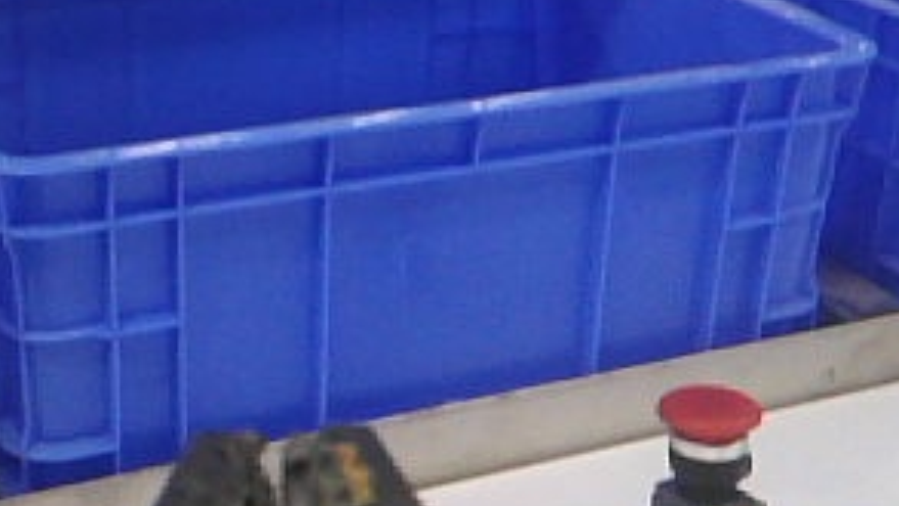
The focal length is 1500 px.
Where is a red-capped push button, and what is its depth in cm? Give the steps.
Pixel: (710, 415)
Edge pixels: (661, 415), (762, 415)
Size in the image = 762 - 661 = 101 px
Real size ≈ 3.8 cm
Depth = focal length × real size / size in the image = 1500 × 3.8 / 101 = 56.4 cm
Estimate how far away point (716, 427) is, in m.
0.565
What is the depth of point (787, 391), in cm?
74.9
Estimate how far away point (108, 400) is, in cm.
62.6
